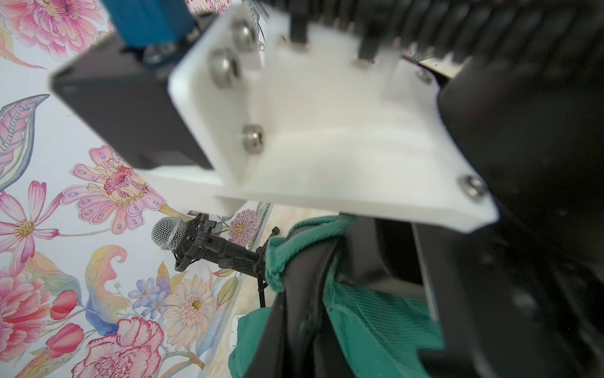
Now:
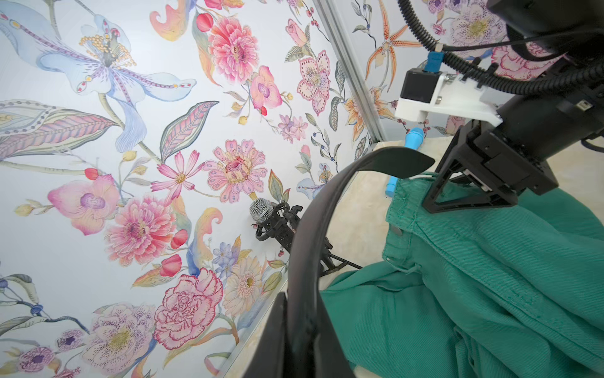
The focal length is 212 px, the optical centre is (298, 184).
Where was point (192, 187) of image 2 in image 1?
[55, 233]
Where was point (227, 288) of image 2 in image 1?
[167, 324]
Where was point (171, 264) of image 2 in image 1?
[65, 339]
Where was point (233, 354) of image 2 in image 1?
out of view
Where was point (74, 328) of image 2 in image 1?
out of view
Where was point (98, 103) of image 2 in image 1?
out of view
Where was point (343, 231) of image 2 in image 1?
[292, 214]
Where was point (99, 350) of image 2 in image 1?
out of view
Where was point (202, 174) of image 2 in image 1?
[65, 210]
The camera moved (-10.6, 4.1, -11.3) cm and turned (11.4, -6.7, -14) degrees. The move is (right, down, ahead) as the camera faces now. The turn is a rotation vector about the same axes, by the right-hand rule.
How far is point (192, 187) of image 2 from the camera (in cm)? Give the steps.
Same point in image 1: (55, 233)
Lens distortion: small
Without the rotation = (55, 233) rotated by (-11.4, 6.7, 14) degrees = (90, 217)
Disparity in x = 90 − 192 = -102 px
Pixels from centre = 90 − 298 = -208 px
Depth = (focal length × move right − pixels from centre × move ahead) ÷ disparity = (212 × (-10.6) − (-208) × (-11.3)) ÷ (-102) = (-2247.2 − 2350.4) ÷ (-102) = -4597.6 ÷ (-102) = 45.1 cm
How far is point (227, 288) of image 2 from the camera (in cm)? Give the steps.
Same point in image 1: (167, 324)
Lens distortion: small, but non-square pixels can throw off triangulation
Depth by eye ≈ 50.8 cm
